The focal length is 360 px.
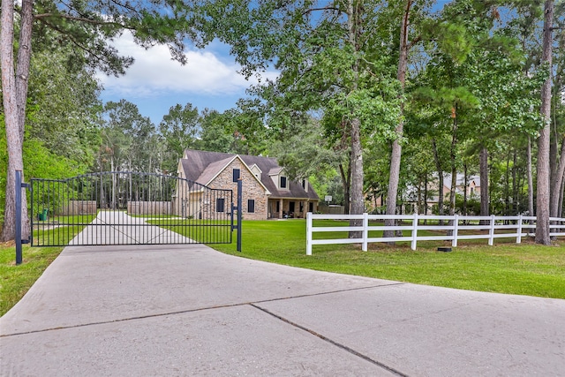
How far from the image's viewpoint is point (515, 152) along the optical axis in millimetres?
24250

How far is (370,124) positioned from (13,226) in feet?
35.7

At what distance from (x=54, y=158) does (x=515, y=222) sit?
29887mm

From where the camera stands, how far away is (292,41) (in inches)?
426

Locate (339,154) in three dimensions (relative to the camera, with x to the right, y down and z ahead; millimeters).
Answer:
(3595, -2118, 22672)

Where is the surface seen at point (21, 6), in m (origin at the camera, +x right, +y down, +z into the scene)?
(-8.15, -5.68, 11.23)

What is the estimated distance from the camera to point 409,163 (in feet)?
78.5

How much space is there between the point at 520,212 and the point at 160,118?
4456 centimetres

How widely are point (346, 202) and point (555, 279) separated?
18.3 meters

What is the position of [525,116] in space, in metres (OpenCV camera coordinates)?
(8.18, -2.40, 12.08)

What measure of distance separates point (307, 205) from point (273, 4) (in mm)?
24257

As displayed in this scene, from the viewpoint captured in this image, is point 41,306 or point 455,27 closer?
point 41,306

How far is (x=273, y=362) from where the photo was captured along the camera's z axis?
284 centimetres

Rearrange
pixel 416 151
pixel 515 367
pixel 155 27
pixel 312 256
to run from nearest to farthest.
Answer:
pixel 515 367
pixel 312 256
pixel 155 27
pixel 416 151

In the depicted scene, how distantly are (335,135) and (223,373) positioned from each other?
12608 mm

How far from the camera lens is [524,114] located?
37.0ft

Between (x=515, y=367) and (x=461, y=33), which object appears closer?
(x=515, y=367)

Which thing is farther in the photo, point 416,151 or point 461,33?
point 416,151

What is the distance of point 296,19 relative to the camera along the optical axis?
38.0 ft

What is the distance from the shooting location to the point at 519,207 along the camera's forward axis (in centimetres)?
2945

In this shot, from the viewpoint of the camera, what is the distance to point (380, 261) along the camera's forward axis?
8.45 m

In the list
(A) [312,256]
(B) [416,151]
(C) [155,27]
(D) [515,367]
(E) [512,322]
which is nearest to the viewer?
(D) [515,367]

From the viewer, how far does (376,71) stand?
38.8ft
